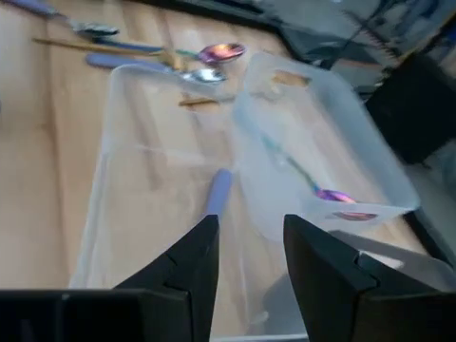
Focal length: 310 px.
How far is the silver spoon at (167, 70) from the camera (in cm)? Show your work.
True size ≈ 17.1 cm
Edge pixels: (85, 59), (225, 78)
Size in pixels = √((225 - 85)² + (78 - 59)²) = 141 px
Depth = focal length · true size / size in pixels = 310 · 17.1 / 141 = 37.6 cm
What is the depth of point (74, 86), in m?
0.31
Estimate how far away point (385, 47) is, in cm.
370.4
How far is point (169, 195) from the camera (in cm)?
28.0
